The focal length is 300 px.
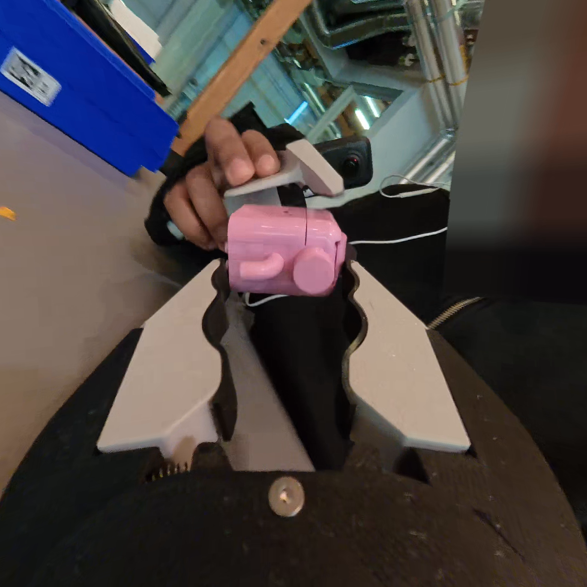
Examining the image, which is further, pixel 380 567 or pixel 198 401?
pixel 198 401

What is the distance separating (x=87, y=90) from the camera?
0.34m

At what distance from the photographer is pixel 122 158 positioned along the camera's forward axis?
0.41m

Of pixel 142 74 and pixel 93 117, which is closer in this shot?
pixel 93 117

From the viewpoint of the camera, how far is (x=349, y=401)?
0.07 m

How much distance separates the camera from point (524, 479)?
0.186 feet

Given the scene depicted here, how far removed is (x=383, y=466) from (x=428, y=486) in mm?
17

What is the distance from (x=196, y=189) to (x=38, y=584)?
0.671ft

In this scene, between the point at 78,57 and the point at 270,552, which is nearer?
the point at 270,552

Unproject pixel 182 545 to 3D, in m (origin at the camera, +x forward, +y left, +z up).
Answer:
(0.045, 0.016, -0.037)

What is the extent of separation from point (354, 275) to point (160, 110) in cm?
39.9

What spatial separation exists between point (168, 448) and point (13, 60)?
0.45m

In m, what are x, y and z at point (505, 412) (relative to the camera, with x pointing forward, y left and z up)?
(0.069, -0.048, -0.027)

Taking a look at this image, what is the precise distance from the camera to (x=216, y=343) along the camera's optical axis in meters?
0.09

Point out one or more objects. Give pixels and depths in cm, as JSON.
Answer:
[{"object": "blue bin", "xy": [48, 59], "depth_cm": 31.4}]

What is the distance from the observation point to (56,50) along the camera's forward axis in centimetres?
31.1

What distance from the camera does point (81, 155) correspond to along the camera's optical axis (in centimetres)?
35.4

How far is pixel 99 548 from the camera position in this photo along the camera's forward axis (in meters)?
0.04
